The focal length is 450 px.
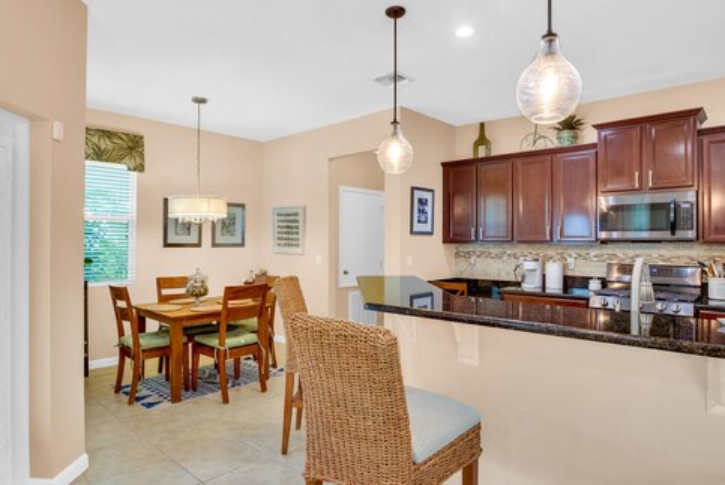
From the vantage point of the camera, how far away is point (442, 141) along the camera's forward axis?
5220 mm

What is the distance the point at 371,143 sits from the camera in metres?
4.85

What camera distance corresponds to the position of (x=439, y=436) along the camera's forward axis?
4.65ft

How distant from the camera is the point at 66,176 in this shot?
2.46 meters

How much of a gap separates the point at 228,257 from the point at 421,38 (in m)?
3.77

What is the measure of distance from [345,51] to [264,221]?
328 cm

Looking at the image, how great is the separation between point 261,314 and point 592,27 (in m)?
3.28

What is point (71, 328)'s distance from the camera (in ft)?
8.21

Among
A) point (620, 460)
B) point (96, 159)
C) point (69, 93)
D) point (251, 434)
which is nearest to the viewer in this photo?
point (620, 460)

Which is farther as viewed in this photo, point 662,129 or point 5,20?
point 662,129

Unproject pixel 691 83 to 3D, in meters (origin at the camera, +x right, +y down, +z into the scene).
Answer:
(2.81, -1.36, 3.89)

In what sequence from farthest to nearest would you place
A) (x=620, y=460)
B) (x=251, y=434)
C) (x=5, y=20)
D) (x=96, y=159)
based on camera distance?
(x=96, y=159) → (x=251, y=434) → (x=5, y=20) → (x=620, y=460)

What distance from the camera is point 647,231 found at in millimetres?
3847

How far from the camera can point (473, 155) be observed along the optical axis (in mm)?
5150

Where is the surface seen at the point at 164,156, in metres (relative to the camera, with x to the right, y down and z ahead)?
(-2.26, -0.98, 5.20)

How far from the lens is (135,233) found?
16.3 feet

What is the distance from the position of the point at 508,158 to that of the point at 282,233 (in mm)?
2891

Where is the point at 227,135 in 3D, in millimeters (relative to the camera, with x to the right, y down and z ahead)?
(-1713, -1354, 5771)

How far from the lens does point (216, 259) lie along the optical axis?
567 centimetres

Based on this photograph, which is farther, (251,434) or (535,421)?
(251,434)

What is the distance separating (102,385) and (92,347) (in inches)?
26.1

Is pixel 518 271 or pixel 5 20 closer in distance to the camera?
pixel 5 20

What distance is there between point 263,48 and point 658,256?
3813 millimetres
